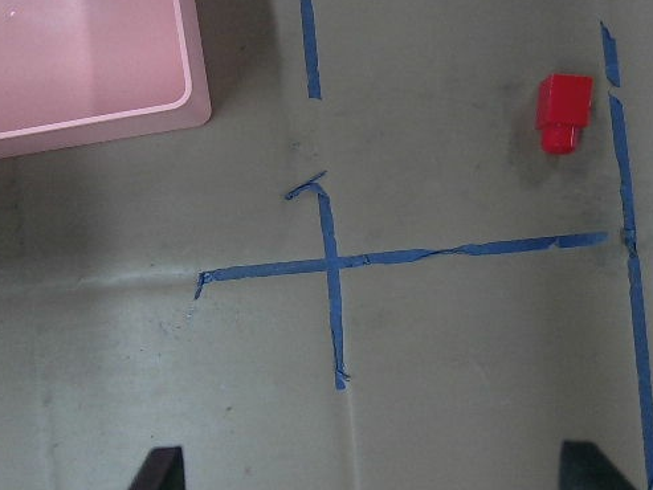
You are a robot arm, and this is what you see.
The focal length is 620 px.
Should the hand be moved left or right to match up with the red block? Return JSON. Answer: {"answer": "right"}
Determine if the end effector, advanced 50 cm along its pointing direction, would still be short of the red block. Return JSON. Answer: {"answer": false}
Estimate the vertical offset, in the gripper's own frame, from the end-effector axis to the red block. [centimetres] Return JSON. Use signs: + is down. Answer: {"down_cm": -13.0}
